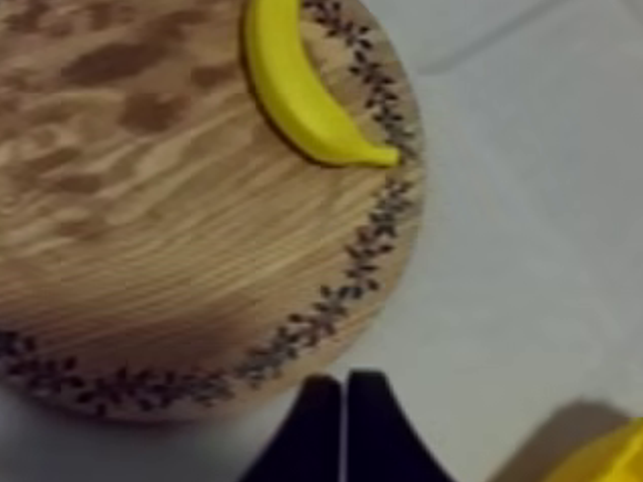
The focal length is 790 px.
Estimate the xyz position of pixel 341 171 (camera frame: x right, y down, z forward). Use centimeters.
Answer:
(1.1, -3.9, 44.5)

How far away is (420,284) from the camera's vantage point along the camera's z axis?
1.473 ft

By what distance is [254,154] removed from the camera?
437 millimetres

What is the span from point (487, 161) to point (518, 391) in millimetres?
144

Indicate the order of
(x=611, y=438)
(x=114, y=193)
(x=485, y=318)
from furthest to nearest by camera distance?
1. (x=485, y=318)
2. (x=114, y=193)
3. (x=611, y=438)

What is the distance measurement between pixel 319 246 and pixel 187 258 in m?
0.071

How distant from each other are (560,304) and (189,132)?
0.246 metres

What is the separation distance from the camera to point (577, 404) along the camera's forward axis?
1.506 feet

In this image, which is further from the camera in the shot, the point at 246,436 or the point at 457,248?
the point at 457,248

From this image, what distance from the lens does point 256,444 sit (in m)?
0.397

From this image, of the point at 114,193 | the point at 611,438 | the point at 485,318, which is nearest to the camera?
the point at 611,438

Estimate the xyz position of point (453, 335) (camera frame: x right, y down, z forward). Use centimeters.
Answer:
(7.5, 5.4, 44.6)

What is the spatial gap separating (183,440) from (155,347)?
1.94 inches

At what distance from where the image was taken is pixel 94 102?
16.52 inches

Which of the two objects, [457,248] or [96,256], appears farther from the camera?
[457,248]

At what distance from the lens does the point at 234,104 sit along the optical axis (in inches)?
17.43

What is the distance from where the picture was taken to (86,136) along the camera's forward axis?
0.412 m

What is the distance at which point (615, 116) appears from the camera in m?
0.528

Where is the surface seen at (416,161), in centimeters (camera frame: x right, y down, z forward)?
(5.5, -4.6, 45.4)

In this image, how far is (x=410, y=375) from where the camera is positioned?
43.2 centimetres

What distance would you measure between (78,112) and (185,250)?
0.097 metres

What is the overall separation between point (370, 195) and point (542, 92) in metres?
0.159

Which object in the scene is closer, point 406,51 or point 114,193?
point 114,193
